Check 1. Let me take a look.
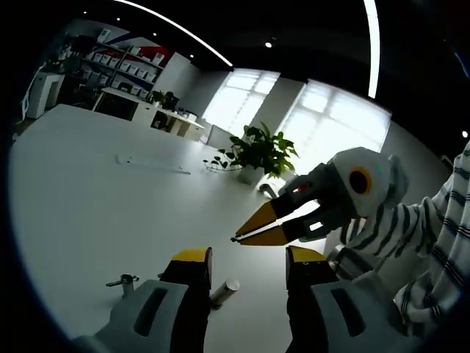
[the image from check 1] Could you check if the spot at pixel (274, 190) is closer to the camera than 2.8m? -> yep
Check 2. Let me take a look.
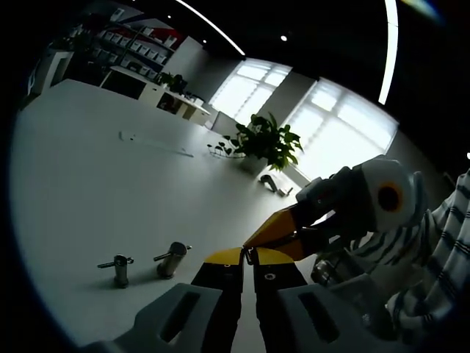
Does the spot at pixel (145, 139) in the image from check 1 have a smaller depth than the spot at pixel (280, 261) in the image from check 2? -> nope
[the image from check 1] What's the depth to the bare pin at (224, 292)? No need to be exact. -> 0.16m
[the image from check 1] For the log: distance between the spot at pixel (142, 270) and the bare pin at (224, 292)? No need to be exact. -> 0.12m
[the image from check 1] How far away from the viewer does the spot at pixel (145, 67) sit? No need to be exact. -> 3.02m
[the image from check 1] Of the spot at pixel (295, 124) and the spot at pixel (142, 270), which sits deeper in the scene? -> the spot at pixel (295, 124)
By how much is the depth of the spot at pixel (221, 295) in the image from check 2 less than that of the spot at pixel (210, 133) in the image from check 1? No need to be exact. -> 1.61m
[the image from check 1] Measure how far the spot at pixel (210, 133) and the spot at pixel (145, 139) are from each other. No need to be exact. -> 1.10m
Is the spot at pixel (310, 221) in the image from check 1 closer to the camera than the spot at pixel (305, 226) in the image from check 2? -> nope
